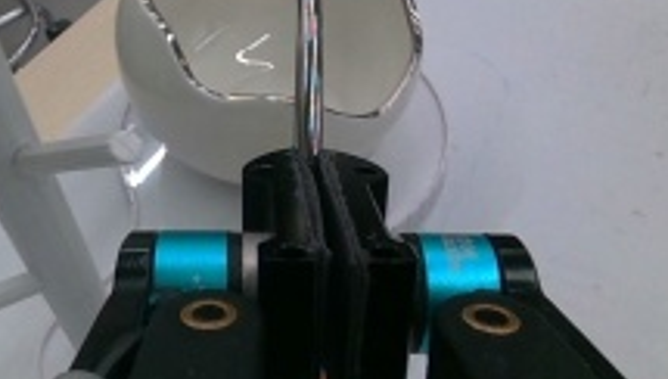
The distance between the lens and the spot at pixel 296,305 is 8.3 centimeters.
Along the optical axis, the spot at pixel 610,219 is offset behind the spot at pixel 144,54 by 8.3 centimeters.
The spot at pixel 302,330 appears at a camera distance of 8.3 centimeters.
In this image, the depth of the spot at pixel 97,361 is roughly 7.1 centimeters.
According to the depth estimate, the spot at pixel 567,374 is 6.6 centimeters from the camera.
